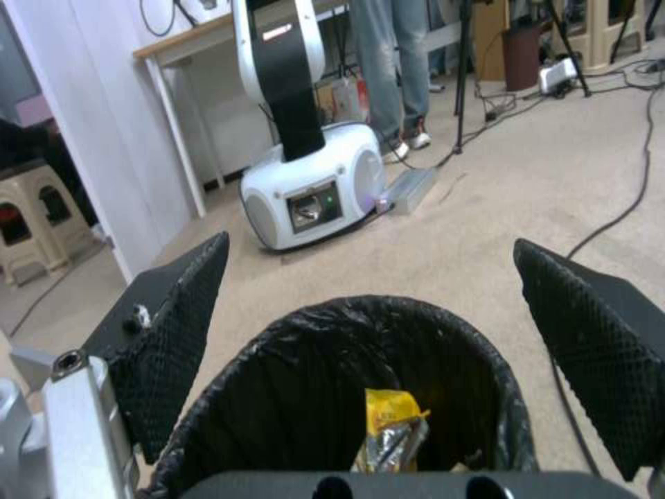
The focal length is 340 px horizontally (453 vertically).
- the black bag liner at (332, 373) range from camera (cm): 32
